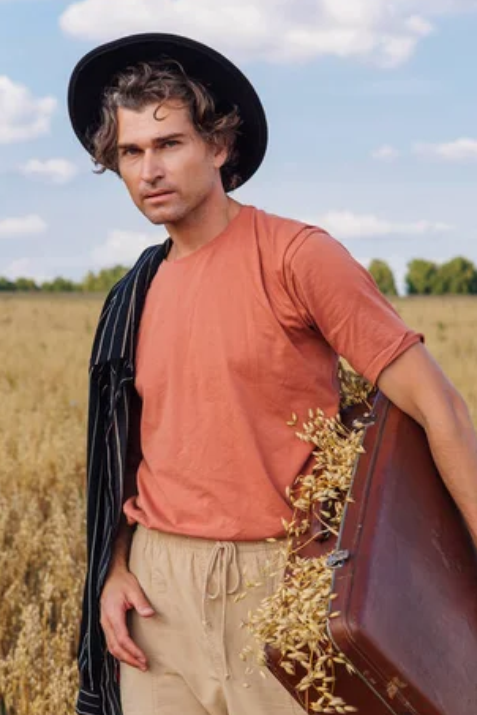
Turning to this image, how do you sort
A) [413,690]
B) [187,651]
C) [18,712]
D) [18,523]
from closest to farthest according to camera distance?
1. [413,690]
2. [187,651]
3. [18,712]
4. [18,523]

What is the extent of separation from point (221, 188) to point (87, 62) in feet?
1.41

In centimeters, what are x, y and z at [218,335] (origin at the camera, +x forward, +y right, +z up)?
(215, -4, 5)

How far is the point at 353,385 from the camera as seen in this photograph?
2.29m

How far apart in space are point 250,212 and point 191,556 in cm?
73

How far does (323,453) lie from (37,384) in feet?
34.3

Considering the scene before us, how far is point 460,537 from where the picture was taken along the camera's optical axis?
209 cm

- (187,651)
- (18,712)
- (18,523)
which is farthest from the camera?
(18,523)

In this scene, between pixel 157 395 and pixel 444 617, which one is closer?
pixel 444 617

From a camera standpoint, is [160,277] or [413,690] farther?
[160,277]

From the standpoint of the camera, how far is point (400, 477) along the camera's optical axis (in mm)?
1978

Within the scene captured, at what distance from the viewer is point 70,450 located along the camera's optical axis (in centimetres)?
729

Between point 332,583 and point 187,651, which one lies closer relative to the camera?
point 332,583

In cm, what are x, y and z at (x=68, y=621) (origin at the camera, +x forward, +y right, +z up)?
(428, -69, -107)

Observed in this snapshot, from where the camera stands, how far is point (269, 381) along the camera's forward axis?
2119 mm

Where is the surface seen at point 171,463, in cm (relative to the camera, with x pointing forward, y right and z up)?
(221, -14, -22)

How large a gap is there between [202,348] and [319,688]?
716mm

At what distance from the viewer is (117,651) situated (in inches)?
91.5

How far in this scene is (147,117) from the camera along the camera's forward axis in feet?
7.39

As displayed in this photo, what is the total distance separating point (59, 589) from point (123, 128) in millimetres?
2838

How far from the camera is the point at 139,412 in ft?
8.10

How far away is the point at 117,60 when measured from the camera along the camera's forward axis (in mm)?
2366

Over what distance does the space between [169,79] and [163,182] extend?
242 mm
